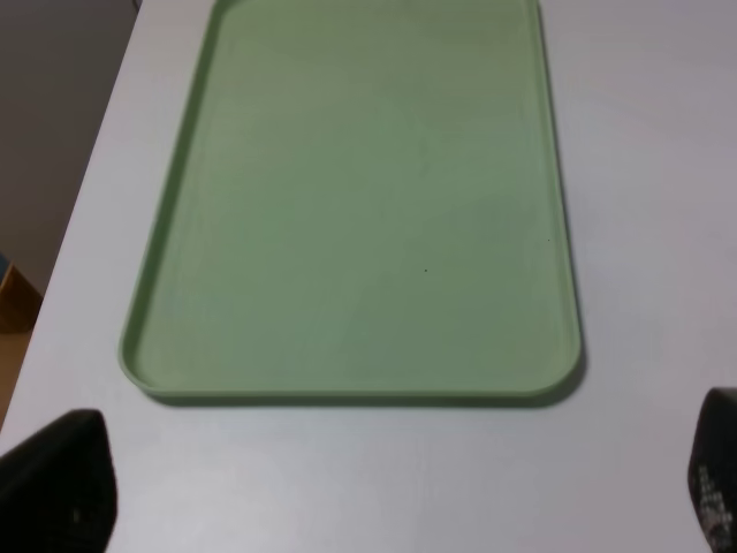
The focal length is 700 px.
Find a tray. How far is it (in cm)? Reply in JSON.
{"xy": [359, 241], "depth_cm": 44.5}
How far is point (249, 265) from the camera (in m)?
0.442
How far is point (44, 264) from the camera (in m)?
1.166
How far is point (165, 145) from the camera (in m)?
0.514
